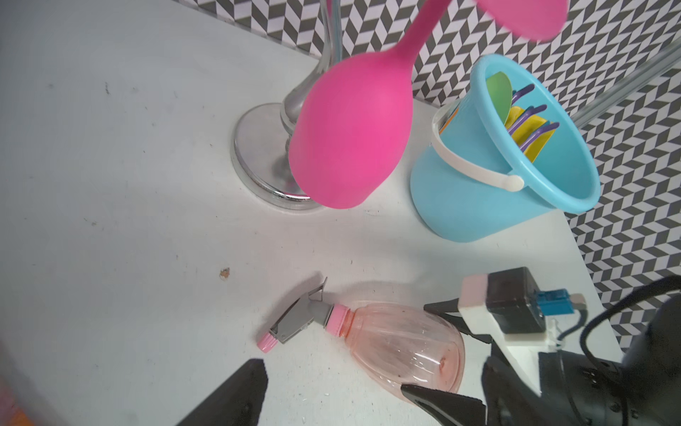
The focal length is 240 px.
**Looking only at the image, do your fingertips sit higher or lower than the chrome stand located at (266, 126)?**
In the image, the fingertips appear lower than the chrome stand located at (266, 126).

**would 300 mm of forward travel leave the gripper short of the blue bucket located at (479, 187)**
no

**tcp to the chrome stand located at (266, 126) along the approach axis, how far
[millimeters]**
275 mm more.

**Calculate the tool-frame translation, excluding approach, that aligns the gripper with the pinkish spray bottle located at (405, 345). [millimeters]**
Move 52 mm right and 124 mm down.

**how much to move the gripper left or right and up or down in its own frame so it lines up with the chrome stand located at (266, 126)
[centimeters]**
It's 11.7 cm left and 5.2 cm up.

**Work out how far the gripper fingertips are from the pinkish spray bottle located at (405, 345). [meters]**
roughly 0.168 m

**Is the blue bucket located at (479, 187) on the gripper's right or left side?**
Right, that's it.

